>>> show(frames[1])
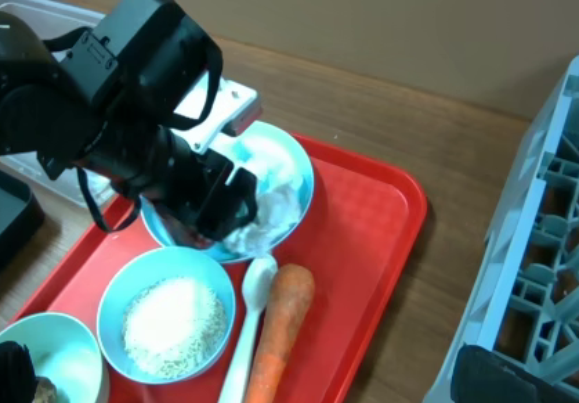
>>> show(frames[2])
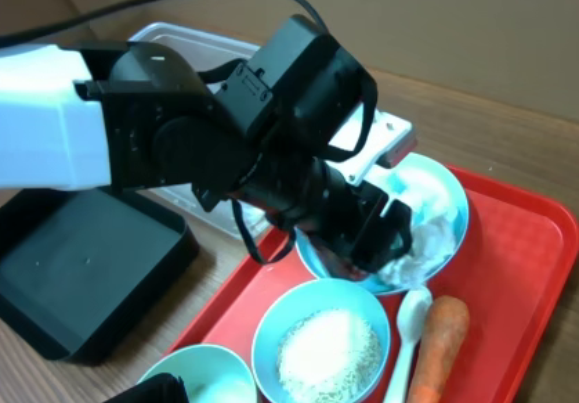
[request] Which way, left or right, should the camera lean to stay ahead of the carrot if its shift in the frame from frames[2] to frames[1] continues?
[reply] left
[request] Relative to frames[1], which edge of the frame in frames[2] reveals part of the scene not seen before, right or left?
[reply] left
